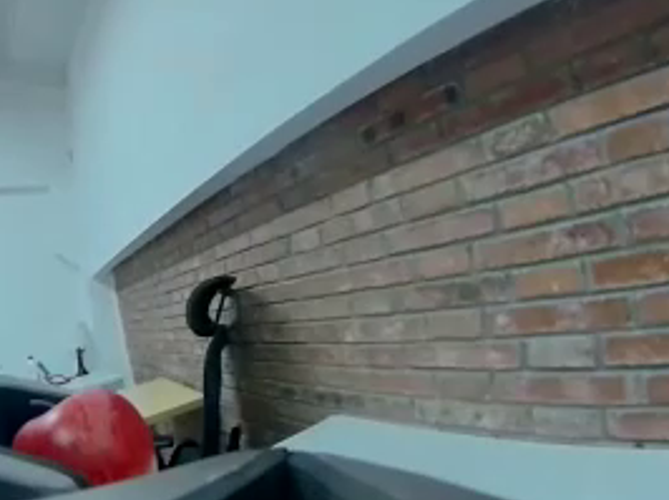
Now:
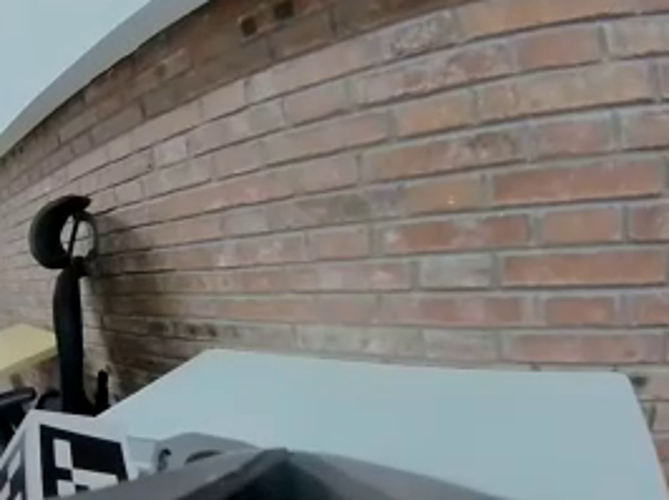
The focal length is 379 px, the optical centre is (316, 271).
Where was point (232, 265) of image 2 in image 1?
[358, 340]
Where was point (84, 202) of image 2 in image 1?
[230, 280]
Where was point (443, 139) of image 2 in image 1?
[544, 230]
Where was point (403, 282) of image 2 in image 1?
[513, 362]
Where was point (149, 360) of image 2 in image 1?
[278, 421]
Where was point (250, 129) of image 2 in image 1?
[373, 223]
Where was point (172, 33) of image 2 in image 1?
[304, 142]
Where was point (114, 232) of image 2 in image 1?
[254, 306]
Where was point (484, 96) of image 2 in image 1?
[578, 189]
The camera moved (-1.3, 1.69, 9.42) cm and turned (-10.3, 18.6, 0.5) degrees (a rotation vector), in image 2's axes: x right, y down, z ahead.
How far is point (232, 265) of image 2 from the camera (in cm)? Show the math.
Same point in image 1: (358, 340)
Lens distortion: small
Corrected for the turn = (358, 340) rotated by (10.3, -18.6, -0.5) degrees = (234, 271)
Shift in y = 271 - 265 = 6 px, too small to triangulate
Depth by eye ≈ 74.0 cm
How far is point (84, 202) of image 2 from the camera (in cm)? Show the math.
Same point in image 1: (230, 280)
Lens distortion: too large to triangulate
Depth by eye ≈ 79.5 cm
